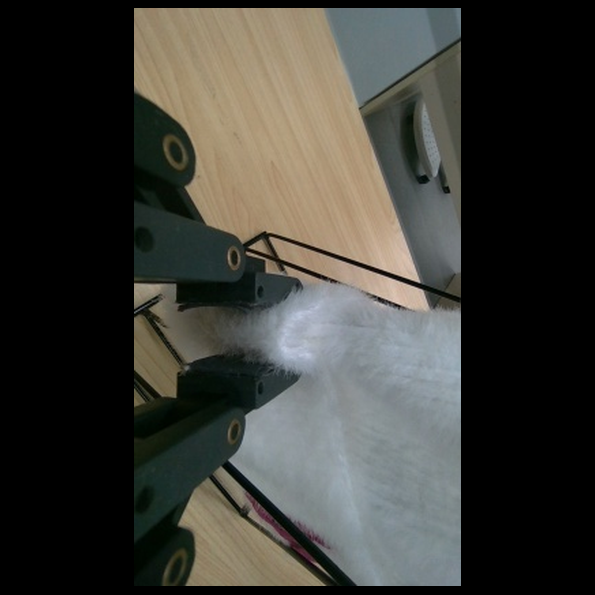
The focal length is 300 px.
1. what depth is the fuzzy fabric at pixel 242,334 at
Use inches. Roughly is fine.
~4 inches.
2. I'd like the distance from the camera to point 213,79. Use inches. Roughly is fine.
~10 inches.
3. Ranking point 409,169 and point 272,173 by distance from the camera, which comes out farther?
Point 409,169.
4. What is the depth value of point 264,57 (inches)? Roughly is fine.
~11 inches.
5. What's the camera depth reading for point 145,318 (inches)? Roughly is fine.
~8 inches.
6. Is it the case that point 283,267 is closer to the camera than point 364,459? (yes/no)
No.
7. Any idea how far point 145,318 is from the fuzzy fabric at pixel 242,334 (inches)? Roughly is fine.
~6 inches.
